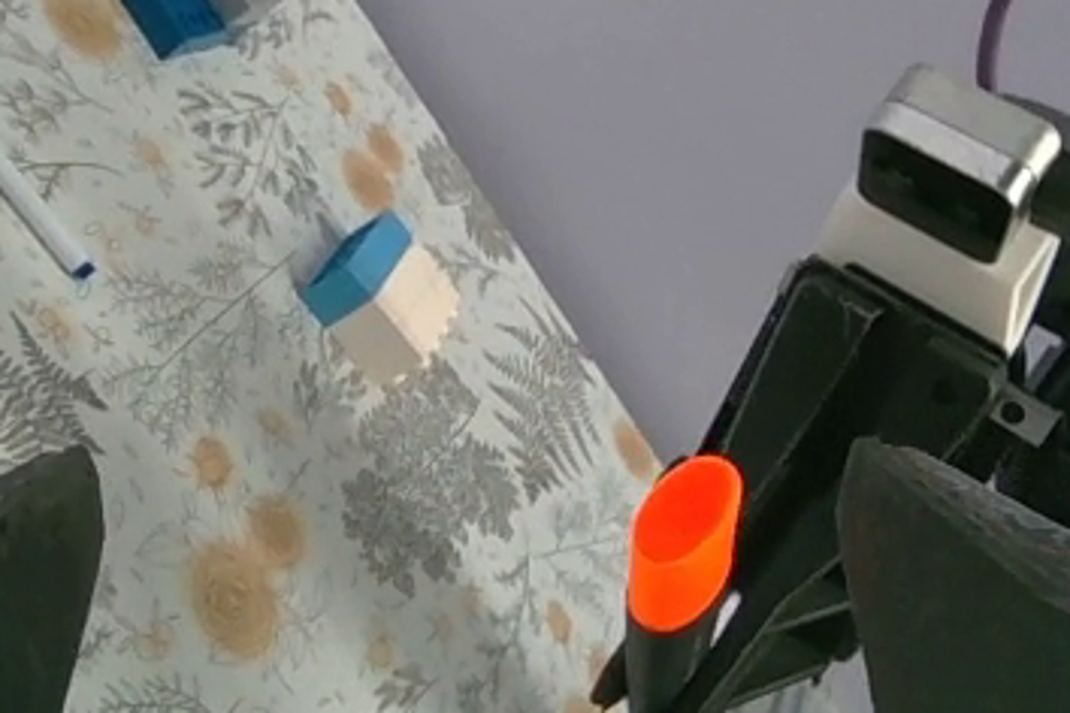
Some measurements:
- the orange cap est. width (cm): 2.0
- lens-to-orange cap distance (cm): 24.7
